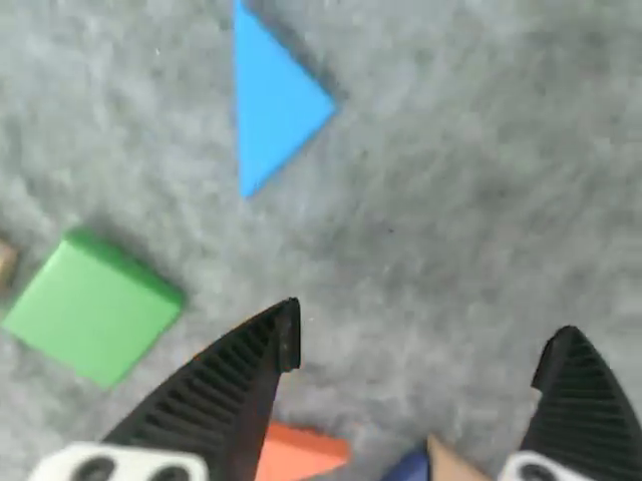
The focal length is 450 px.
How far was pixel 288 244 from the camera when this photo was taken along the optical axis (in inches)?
5.15

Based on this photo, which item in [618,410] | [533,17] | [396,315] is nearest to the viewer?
[618,410]

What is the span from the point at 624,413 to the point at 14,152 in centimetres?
15.3

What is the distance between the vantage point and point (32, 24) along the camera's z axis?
11.0cm

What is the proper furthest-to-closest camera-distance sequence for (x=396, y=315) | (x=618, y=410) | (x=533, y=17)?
(x=396, y=315)
(x=533, y=17)
(x=618, y=410)

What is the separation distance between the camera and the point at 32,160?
0.395 ft

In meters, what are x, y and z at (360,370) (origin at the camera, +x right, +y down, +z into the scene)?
(0.010, 0.041, 0.145)

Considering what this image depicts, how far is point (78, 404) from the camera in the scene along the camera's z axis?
14.3cm

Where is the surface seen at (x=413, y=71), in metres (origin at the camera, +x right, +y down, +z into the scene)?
(0.022, -0.044, 0.118)

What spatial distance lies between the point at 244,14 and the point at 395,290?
0.08 m

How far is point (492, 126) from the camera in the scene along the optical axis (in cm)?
12.4

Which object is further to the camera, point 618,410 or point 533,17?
point 533,17

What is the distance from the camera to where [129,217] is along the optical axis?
4.98 inches

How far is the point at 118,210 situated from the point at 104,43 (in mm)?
43

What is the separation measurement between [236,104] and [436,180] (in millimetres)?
58

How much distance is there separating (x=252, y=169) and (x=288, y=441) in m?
0.09

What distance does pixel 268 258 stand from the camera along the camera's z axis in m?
0.13

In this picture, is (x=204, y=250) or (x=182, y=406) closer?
(x=182, y=406)

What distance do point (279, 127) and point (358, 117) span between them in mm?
23

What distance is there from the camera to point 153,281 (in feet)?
0.42

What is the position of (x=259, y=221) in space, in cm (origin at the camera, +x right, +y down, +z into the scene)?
(-2.0, -0.5, 12.8)

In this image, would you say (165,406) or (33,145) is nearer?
(165,406)

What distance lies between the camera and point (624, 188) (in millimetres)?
131
